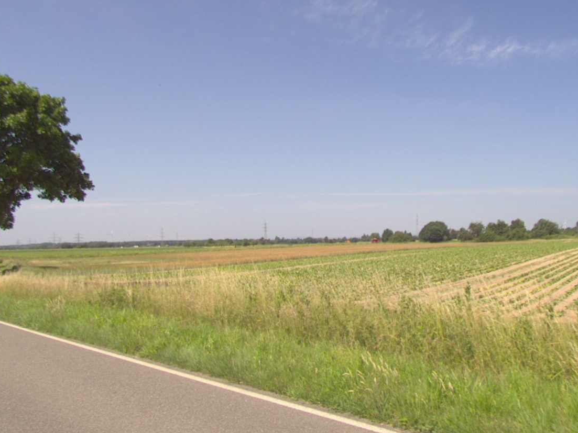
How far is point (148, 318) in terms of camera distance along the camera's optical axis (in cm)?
1038

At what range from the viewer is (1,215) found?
30779mm

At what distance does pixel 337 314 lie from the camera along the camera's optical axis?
788cm

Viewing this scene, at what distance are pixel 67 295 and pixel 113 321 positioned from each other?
5542 mm

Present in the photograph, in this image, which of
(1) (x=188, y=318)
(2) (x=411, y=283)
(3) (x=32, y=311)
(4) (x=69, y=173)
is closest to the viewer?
(1) (x=188, y=318)

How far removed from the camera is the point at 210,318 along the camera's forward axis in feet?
30.0

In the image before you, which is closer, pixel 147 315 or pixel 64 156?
pixel 147 315

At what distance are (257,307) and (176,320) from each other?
1.87 metres

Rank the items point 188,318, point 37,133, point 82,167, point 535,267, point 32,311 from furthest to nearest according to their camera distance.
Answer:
point 535,267 → point 82,167 → point 37,133 → point 32,311 → point 188,318

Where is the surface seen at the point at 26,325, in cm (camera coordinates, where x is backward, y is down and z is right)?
(-1088, 221, -541)

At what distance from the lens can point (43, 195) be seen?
31.8 metres

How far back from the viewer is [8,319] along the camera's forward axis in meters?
11.9

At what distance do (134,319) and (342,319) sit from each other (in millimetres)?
4166

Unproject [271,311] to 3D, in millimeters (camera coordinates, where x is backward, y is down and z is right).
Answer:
(-8397, 1502, -275)

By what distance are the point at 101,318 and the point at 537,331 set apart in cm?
766

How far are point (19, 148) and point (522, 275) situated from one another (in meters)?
32.5

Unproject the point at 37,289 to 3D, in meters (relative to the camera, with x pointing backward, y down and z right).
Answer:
(-17.21, 2.34, -8.20)

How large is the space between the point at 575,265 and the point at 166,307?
4203cm

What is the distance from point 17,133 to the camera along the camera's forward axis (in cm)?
2744

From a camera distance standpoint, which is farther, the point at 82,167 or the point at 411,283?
the point at 411,283

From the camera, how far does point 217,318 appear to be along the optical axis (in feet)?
29.6

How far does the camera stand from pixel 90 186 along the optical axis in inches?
1131

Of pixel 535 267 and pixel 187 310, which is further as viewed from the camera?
pixel 535 267
